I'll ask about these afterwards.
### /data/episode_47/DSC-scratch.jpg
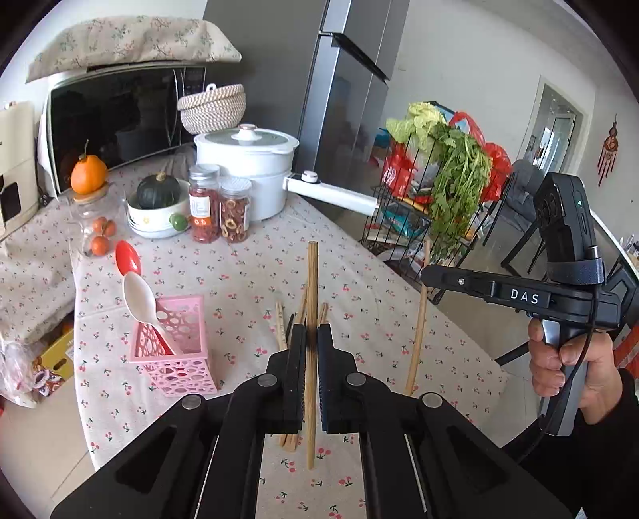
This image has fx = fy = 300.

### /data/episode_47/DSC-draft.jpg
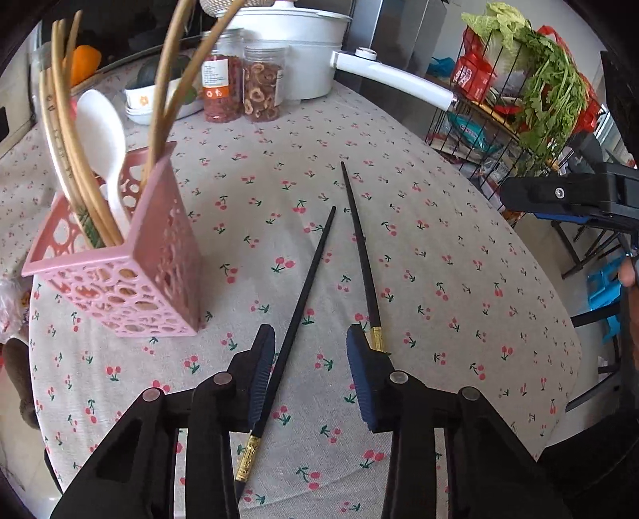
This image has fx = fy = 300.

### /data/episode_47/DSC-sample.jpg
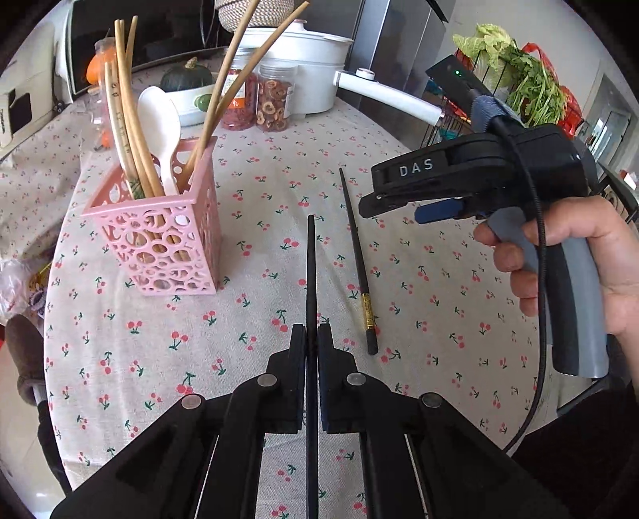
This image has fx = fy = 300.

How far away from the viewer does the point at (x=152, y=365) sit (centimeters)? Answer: From the viewpoint of this photo, the point at (x=152, y=365) is 14.6 centimetres away.
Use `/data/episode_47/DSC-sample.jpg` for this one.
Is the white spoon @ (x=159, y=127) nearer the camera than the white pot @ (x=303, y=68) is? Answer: yes
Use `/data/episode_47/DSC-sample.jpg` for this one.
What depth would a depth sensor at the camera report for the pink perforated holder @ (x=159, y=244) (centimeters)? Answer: Seen from the camera, the pink perforated holder @ (x=159, y=244) lies at a depth of 14.0 centimetres.
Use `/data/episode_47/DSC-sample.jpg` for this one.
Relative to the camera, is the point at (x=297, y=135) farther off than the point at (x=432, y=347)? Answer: yes
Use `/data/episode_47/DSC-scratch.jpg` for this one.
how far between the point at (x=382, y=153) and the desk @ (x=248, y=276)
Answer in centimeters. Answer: The straight-line distance between the point at (x=382, y=153) and the desk @ (x=248, y=276) is 262.5 centimetres.
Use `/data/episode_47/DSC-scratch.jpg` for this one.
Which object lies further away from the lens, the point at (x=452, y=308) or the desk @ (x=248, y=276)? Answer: Of the point at (x=452, y=308) and the desk @ (x=248, y=276), the one sitting further away is the point at (x=452, y=308).
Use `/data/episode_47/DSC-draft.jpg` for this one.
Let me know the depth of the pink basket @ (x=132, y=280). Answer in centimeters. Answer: The range from the camera to the pink basket @ (x=132, y=280) is 8.4 centimetres.
